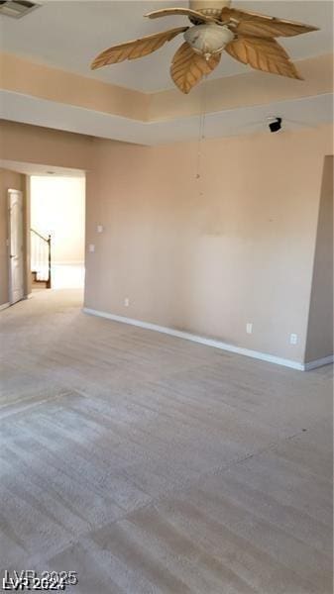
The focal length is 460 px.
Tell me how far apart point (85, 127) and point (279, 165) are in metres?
2.14

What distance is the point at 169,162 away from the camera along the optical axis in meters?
6.13

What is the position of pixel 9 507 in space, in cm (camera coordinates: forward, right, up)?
(246, -84, -113)

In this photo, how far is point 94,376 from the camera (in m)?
4.56

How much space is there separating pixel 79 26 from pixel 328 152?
2656 millimetres

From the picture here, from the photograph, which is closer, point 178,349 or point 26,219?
point 178,349

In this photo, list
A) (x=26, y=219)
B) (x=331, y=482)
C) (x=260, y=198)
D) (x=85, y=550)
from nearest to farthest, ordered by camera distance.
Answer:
1. (x=85, y=550)
2. (x=331, y=482)
3. (x=260, y=198)
4. (x=26, y=219)

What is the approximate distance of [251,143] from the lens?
206 inches

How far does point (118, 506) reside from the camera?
2502 millimetres

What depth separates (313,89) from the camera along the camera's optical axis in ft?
12.0

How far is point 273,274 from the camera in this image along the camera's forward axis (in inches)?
204

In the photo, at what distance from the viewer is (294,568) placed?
2.09 meters

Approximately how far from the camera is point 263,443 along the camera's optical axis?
3.29 meters

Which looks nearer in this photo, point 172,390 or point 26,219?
point 172,390

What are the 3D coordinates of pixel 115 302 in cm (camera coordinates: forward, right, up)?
(712, -80, -8)

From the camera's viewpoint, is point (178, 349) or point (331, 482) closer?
point (331, 482)

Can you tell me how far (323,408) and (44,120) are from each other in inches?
151

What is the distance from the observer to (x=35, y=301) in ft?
27.2

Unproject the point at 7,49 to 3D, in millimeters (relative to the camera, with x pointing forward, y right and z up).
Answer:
(3629, -1256, 1954)

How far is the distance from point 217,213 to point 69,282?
229 inches

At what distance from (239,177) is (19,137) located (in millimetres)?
2995

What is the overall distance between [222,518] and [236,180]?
3.96m

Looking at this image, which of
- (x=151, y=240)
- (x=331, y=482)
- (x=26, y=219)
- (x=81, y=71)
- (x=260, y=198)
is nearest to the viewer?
(x=331, y=482)
